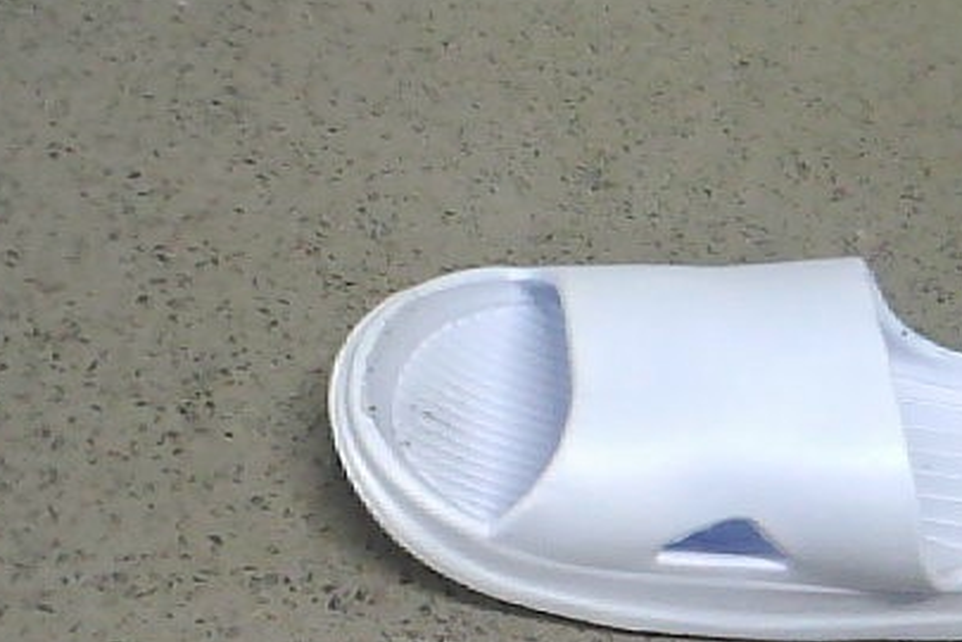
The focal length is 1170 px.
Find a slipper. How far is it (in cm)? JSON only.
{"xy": [663, 448], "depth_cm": 25.2}
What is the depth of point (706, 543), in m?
0.26
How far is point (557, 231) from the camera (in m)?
0.34
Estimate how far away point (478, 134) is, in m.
0.36
